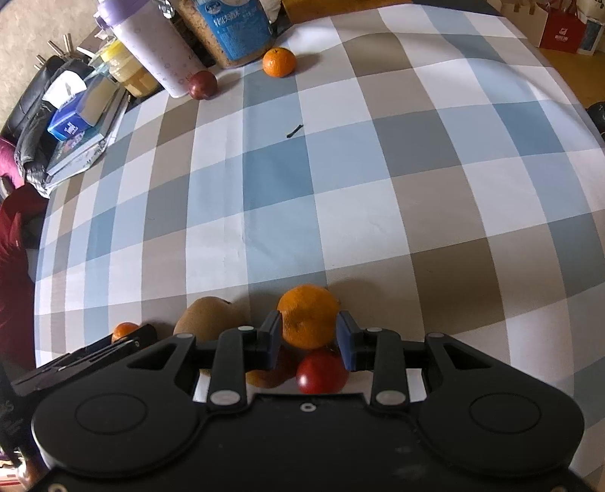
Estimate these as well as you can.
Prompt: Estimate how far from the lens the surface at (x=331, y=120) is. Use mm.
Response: 250 mm.

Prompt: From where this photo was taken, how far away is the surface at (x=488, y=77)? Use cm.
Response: 21.5 cm.

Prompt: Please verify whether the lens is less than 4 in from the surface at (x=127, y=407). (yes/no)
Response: Yes.

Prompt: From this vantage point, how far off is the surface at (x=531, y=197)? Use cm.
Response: 18.2 cm.

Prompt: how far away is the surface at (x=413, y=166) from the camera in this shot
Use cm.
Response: 21.7 cm.

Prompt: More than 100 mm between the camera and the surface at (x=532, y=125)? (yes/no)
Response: Yes.

